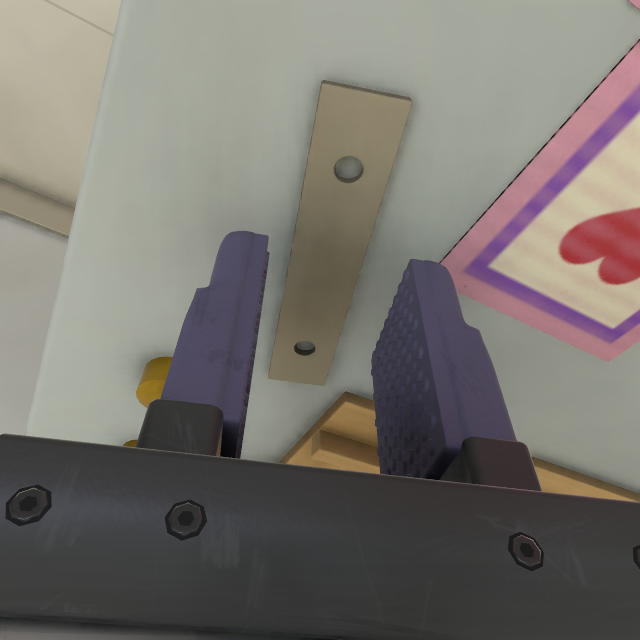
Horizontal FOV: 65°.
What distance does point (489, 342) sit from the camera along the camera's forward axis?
17.9 cm

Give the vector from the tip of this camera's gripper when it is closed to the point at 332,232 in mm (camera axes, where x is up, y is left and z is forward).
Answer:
(21, -2, 12)

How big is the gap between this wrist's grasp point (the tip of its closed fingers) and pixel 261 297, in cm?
2.7

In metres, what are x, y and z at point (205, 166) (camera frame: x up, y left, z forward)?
(0.041, 0.031, 0.133)

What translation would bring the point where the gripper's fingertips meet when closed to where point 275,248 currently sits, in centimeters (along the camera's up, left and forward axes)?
(1.7, 1.5, 2.0)

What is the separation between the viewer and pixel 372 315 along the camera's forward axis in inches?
6.71

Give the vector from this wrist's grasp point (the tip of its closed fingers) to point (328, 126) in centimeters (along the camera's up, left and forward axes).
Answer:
(4.3, -0.1, -0.9)

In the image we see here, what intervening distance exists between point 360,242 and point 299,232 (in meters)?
0.018

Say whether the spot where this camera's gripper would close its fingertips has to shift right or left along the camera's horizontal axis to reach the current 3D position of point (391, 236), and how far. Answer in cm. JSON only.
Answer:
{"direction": "right", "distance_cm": 2.0}

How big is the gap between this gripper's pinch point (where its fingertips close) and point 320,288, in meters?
0.028

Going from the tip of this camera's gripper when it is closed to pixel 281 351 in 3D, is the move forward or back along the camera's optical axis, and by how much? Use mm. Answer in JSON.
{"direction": "forward", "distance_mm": 48}

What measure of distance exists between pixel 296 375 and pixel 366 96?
0.104 meters

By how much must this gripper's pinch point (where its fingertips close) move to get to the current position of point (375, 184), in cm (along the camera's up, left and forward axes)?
(3.2, -1.3, 0.1)

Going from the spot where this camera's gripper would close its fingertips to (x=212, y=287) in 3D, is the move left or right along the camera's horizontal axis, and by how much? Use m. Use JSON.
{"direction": "left", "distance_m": 0.023}

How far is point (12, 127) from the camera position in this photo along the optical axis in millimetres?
945

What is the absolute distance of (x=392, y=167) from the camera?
0.133 metres

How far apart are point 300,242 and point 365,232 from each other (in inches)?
0.75

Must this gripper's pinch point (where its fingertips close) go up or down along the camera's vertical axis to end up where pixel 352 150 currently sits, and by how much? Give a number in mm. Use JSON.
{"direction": "up", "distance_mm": 39}

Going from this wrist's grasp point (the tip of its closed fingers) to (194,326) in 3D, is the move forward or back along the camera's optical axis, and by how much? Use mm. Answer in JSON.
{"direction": "back", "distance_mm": 41}

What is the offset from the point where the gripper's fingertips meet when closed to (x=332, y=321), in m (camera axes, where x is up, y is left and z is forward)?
(-0.005, -0.003, 0.037)
